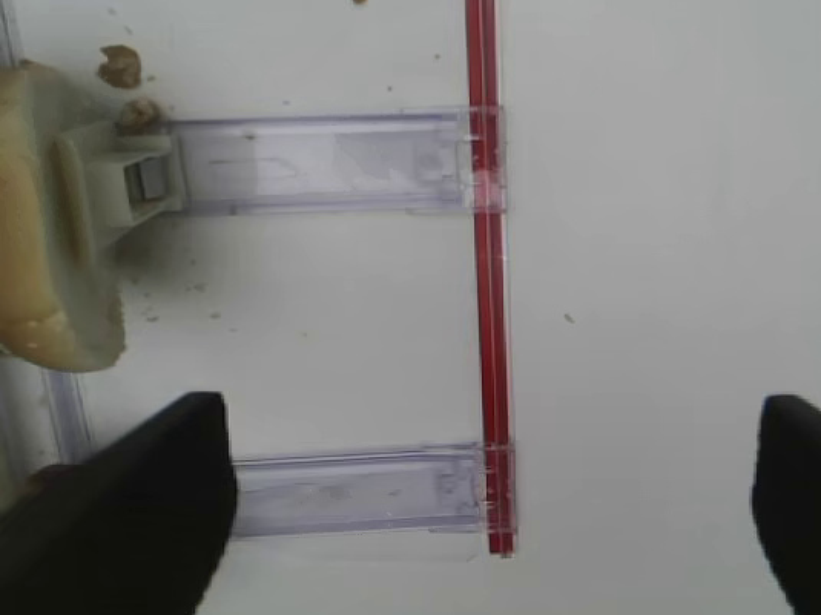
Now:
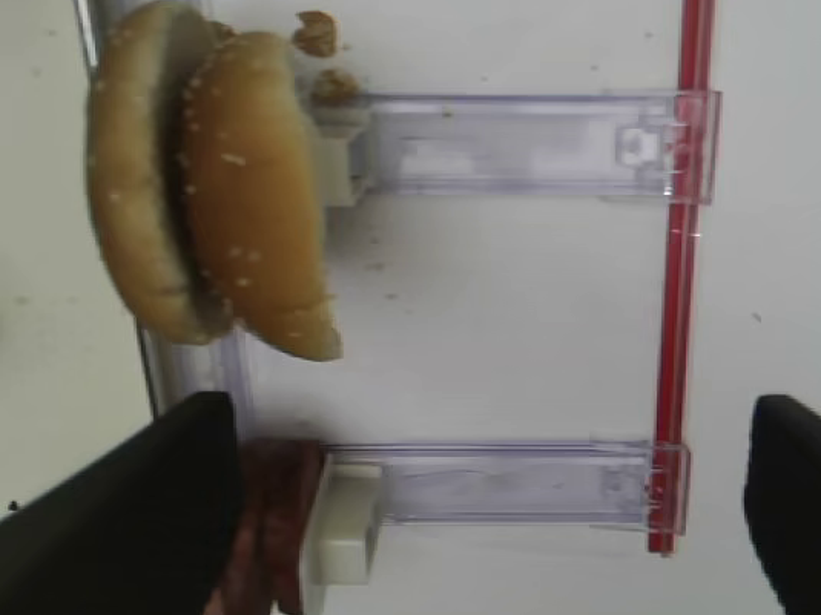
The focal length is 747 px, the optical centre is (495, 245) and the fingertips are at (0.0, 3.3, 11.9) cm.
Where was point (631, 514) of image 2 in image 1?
[468, 516]
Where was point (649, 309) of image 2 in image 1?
[464, 314]
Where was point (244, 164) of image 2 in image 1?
out of view
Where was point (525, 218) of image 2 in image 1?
[336, 233]
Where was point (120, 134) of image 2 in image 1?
out of view
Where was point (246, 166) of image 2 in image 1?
out of view
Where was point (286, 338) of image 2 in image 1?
[26, 349]
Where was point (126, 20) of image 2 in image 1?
out of view
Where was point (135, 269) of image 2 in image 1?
out of view
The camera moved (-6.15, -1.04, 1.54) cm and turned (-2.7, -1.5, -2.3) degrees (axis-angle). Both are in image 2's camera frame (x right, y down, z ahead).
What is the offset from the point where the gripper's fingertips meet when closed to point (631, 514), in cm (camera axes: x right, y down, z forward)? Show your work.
In image 1: (468, 516)
Lens distortion: small
Corrected for the turn = (468, 516) rotated by (2.7, 1.5, 2.3) degrees = (478, 476)
Shift in x = 478 − 631 = -153 px
Pixels from centre = 478 − 495 = -17 px
Depth = (focal length × move right − pixels from centre × move ahead) / shift = (747 × (-6.15) − (-17) × 1.54) / (-153) = (-4594.05 − (-26.18)) / (-153) = -4567.87 / (-153) = 29.9 cm
Right of the camera = (x − centre x) × depth / focal length = (631 − 495) × 29.9 / 747 = 5.4 cm
Down from the camera = (y − centre y) × depth / focal length = (514 − 245) × 29.9 / 747 = 10.8 cm
From the fingertips = (right, down, depth) − fingertips = (5.4, 10.8, 29.9) − (0.0, 3.3, 11.9) = (5.4, 7.5, 18.0) cm
Would the fingertips close on that exact spot? no
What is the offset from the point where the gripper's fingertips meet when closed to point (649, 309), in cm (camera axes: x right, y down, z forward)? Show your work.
In image 1: (464, 314)
Lens distortion: small
Corrected for the turn = (464, 314) rotated by (2.7, 1.5, 2.3) degrees = (482, 278)
Shift in x = 482 − 649 = -167 px
Pixels from centre = 482 − 495 = -13 px
Depth = (focal length × move right − pixels from centre × move ahead) / shift = (747 × (-6.15) − (-13) × 1.54) / (-167) = (-4594.05 − (-20.02)) / (-167) = -4574.03 / (-167) = 27.4 cm
Right of the camera = (x − centre x) × depth / focal length = (649 − 495) × 27.4 / 747 = 5.6 cm
Down from the camera = (y − centre y) × depth / focal length = (309 − 245) × 27.4 / 747 = 2.3 cm
From the fingertips = (right, down, depth) − fingertips = (5.6, 2.3, 27.4) − (0.0, 3.3, 11.9) = (5.6, -1.0, 15.5) cm
Would the fingertips close on that exact spot? no
